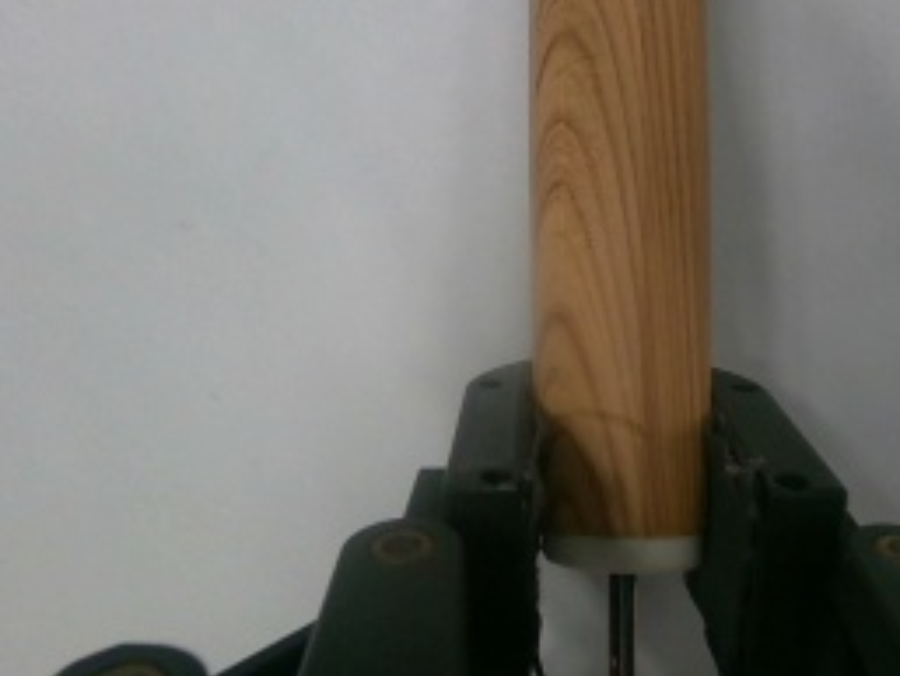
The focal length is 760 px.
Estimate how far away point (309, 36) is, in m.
0.115
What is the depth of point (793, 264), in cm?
11.2
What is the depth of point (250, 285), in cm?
11.8
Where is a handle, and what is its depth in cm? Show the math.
Location: (621, 183)
Edge pixels: (537, 274), (705, 274)
Span in pixels = 705 - 537 = 168 px
True span ≈ 2.0 cm
Depth = focal length · true span / span in pixels = 760 · 2.0 / 168 = 9.0 cm
